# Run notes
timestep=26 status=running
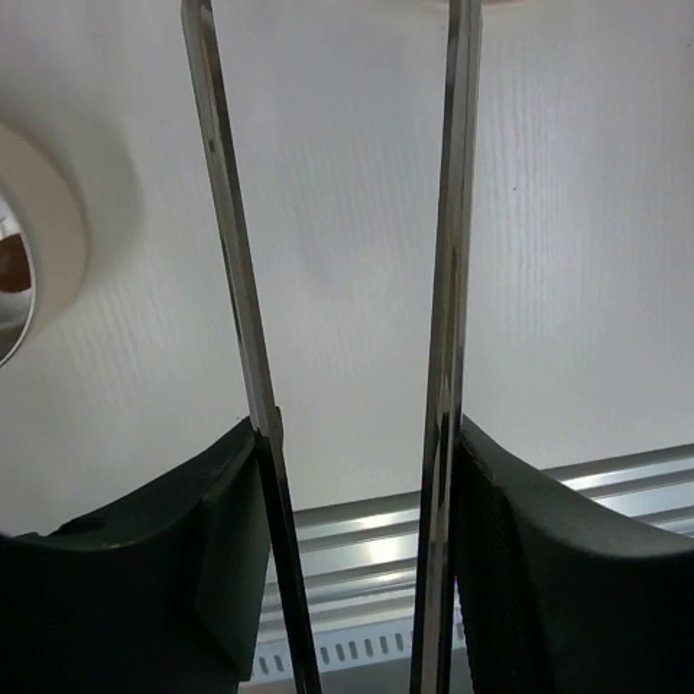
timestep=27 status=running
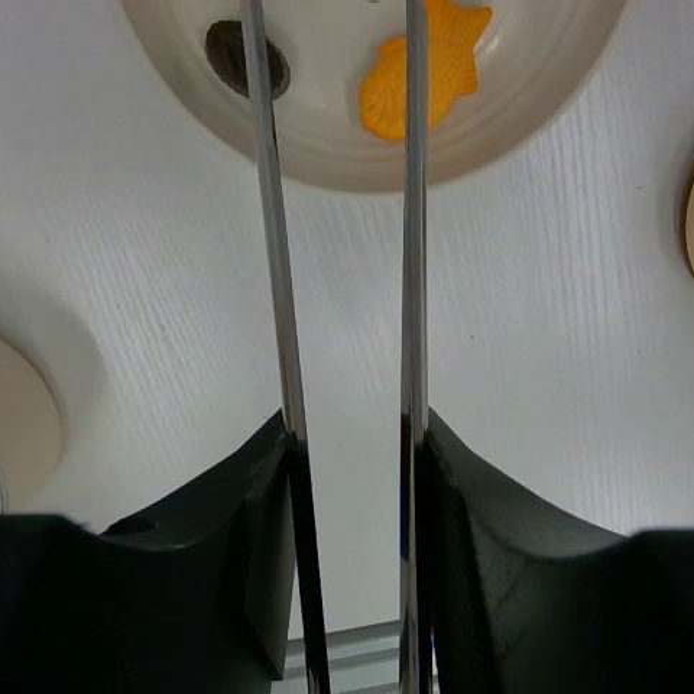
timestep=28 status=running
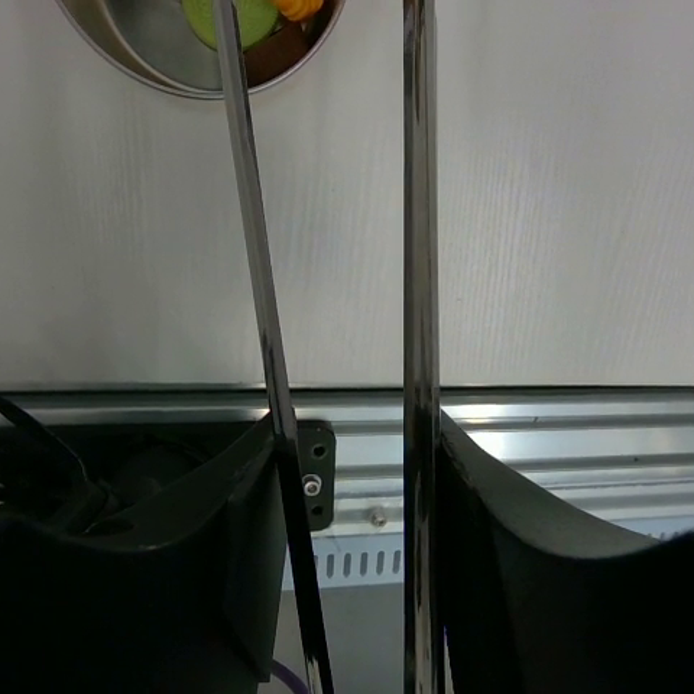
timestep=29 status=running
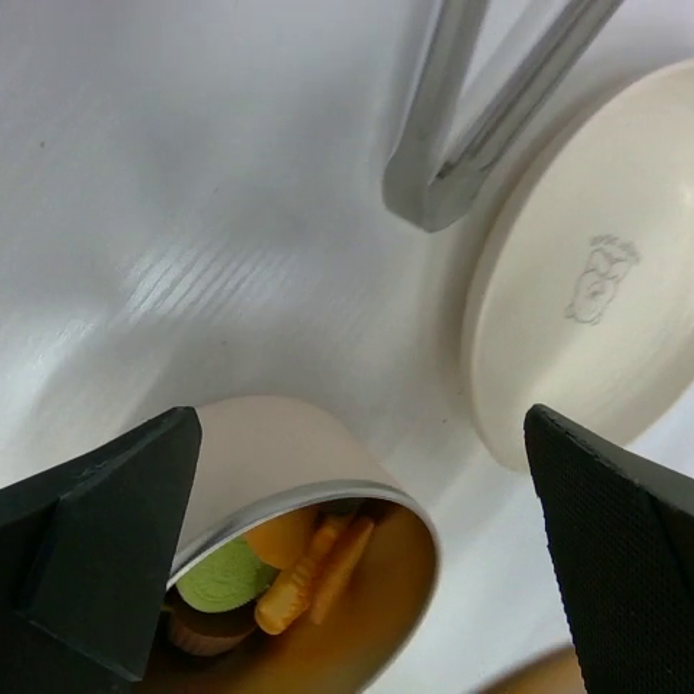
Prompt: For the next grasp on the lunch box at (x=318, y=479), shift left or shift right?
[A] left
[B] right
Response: A

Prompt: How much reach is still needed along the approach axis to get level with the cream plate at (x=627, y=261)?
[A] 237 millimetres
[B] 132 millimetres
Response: B

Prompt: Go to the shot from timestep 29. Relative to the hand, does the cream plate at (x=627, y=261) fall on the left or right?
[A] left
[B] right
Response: B

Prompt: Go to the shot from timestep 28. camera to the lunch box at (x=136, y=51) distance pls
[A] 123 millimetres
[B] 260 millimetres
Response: B

